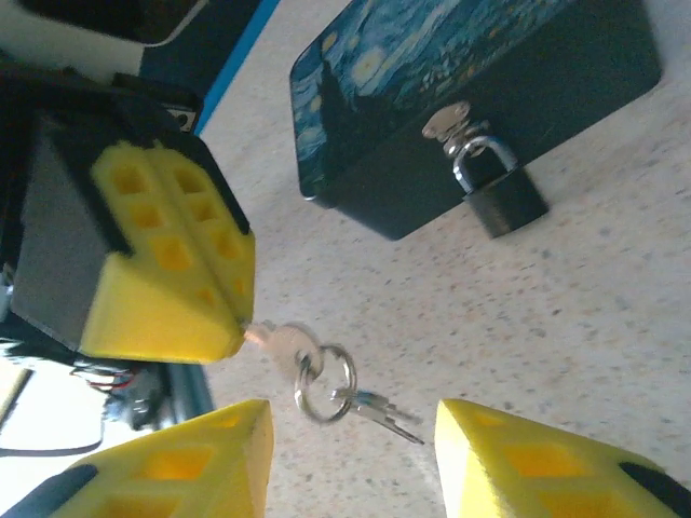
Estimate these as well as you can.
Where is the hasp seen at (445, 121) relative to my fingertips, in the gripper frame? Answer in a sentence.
It's 43 mm to the right, 45 mm up and 132 mm forward in the gripper's frame.
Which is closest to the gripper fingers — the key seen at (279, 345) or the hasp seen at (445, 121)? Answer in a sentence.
Closest is the key.
